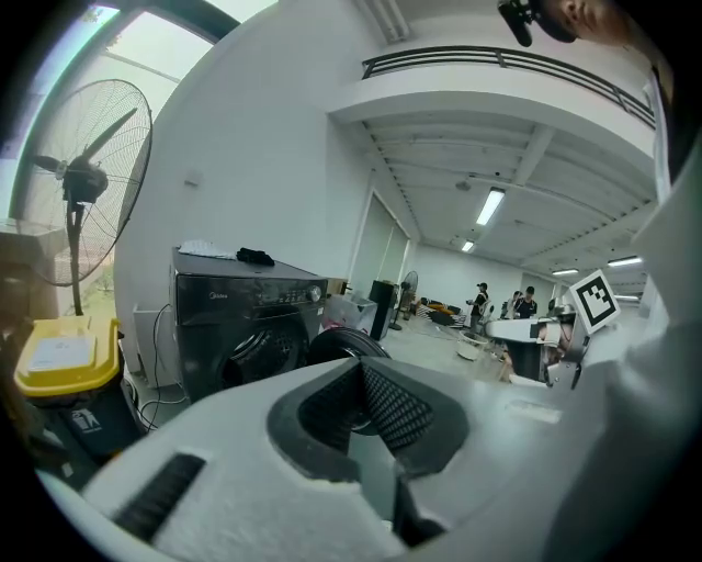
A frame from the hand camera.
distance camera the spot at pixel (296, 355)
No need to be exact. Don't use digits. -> Sixty-nine centimetres
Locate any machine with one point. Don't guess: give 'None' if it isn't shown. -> (236, 317)
